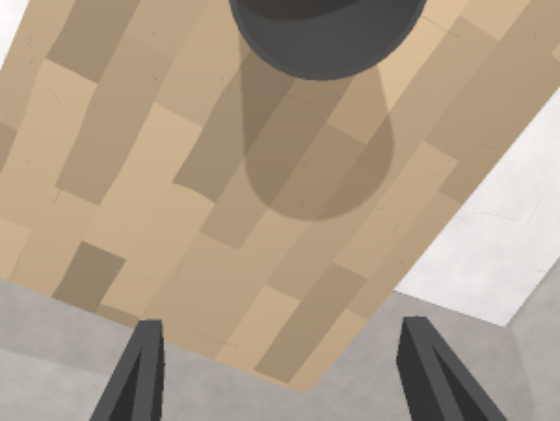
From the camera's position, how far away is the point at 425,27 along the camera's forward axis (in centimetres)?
44.5

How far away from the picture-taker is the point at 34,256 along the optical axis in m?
0.482

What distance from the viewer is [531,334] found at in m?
1.743

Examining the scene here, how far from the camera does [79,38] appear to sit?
417 millimetres

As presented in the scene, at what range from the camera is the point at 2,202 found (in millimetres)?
459

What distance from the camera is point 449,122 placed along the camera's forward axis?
0.479 metres

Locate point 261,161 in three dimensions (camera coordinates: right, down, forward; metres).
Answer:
(-0.013, -0.032, 0.472)

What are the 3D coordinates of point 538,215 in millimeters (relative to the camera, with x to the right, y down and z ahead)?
(187, 4, 527)

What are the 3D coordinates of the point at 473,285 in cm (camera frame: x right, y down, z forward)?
(14.8, 5.8, 55.1)

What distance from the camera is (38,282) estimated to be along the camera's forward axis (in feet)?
1.615

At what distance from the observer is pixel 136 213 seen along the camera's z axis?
477mm

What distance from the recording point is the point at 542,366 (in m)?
1.801
